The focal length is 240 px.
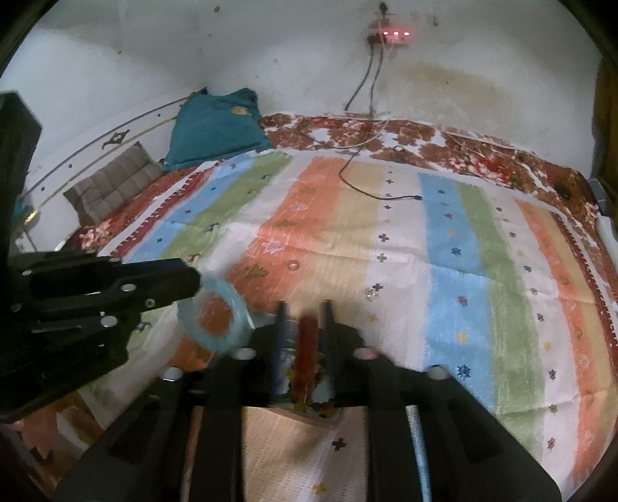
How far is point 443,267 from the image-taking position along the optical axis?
1.132ft

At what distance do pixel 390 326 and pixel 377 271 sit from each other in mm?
97

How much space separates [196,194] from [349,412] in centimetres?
62.4

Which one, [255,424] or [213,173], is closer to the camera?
[255,424]

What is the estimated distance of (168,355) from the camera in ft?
0.850

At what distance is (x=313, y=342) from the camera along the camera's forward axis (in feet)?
0.372

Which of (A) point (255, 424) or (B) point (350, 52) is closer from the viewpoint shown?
(A) point (255, 424)

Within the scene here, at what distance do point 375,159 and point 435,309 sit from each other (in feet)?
1.727

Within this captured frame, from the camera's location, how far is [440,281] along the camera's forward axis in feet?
1.077

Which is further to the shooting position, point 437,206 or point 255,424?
point 437,206

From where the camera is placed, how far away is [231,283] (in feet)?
1.166

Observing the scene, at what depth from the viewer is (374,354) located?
0.254ft

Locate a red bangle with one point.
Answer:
(306, 348)

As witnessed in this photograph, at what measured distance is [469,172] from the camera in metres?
0.631

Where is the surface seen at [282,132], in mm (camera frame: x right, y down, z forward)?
(-104, -483, 868)

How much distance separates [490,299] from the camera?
0.297 meters

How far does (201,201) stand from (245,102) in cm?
71.1

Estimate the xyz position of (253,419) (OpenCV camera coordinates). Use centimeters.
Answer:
(-6.1, 18.5, 21.2)
